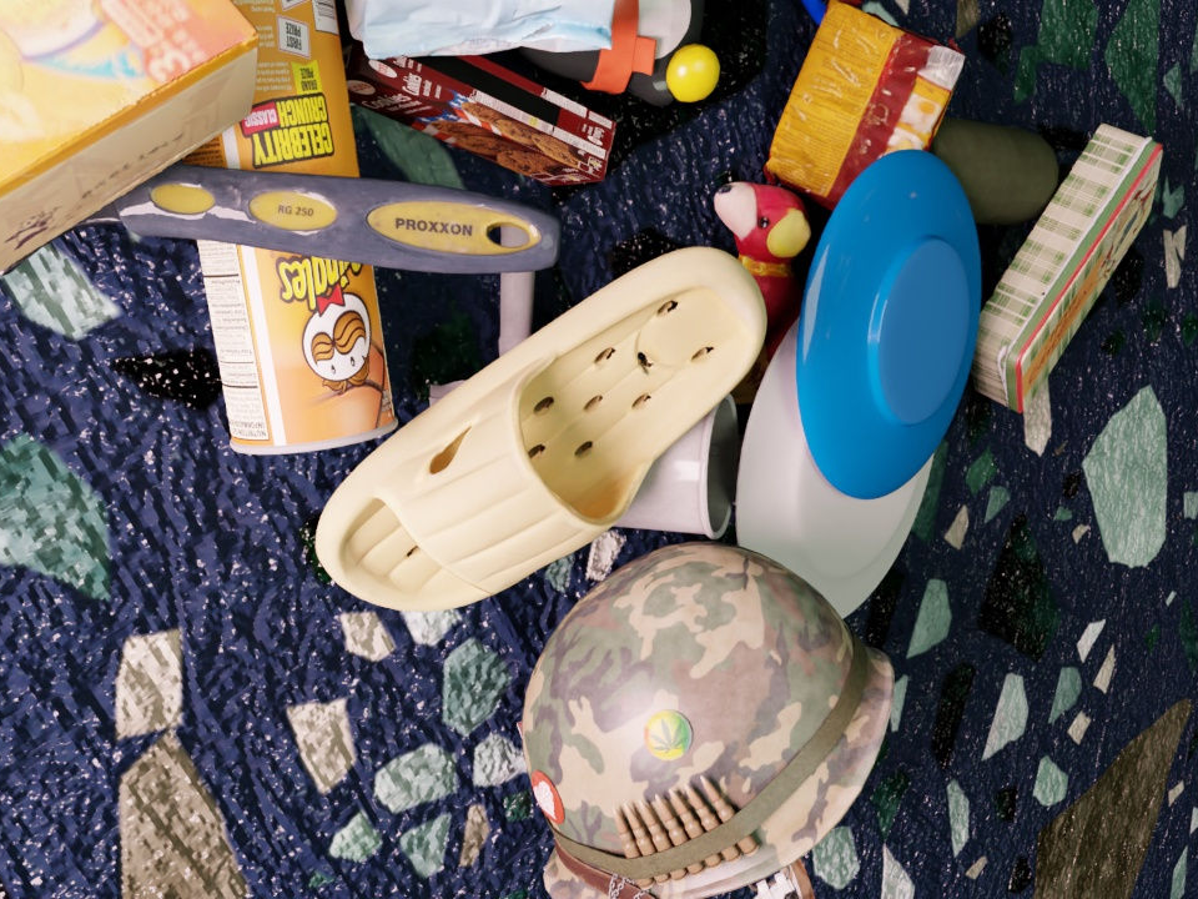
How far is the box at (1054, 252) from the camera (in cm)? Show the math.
Edge pixels: (1143, 137), (982, 395)
Physical size ≈ 23.2 cm
Size in the image = √((1143 - 982)² + (395 - 137)²) = 304 px
Focal length ≈ 1150 px
Distance from the camera = focal length × physical size / size in the image = 1150 × 23.2 / 304 = 87.8 cm
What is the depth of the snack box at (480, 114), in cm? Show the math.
Edge pixels: (347, 51), (607, 160)
Physical size ≈ 14.2 cm
Size in the image = √((607 - 347)² + (160 - 51)²) = 282 px
Distance from the camera = focal length × physical size / size in the image = 1150 × 14.2 / 282 = 57.9 cm
